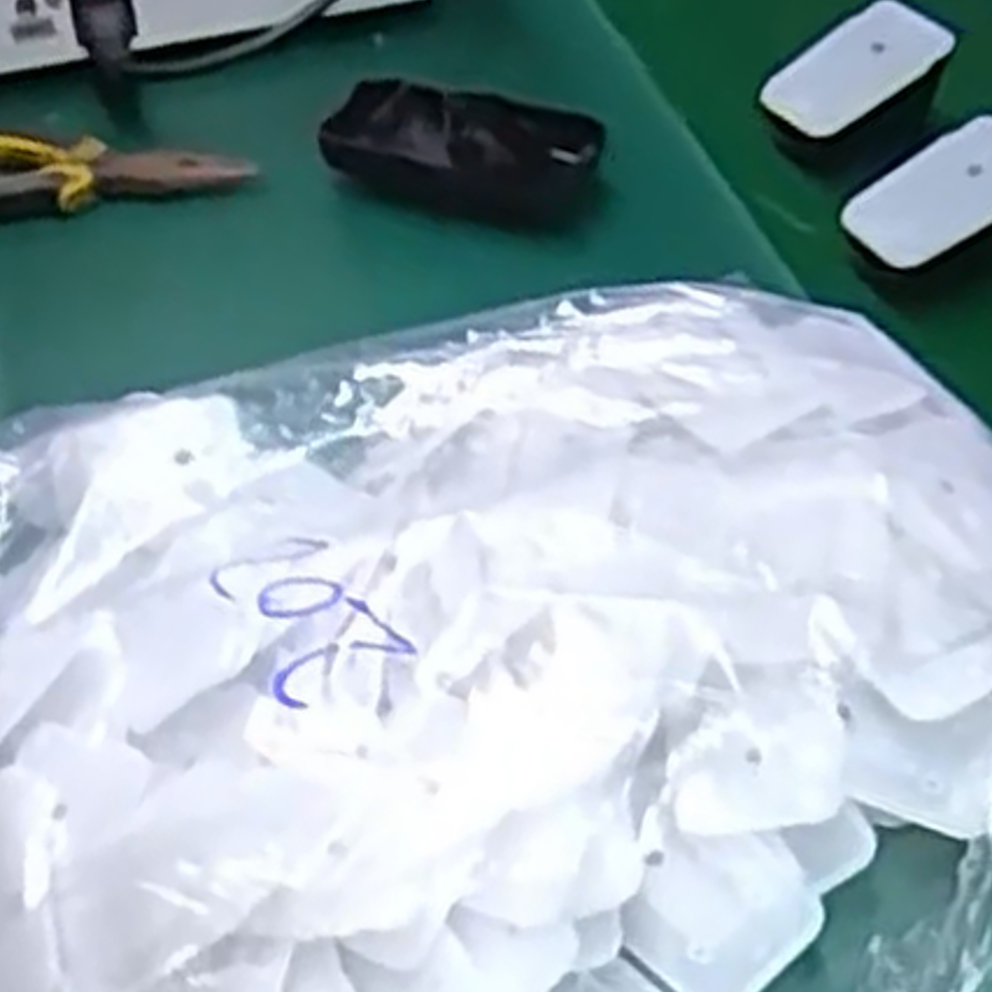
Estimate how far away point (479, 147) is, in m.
0.666
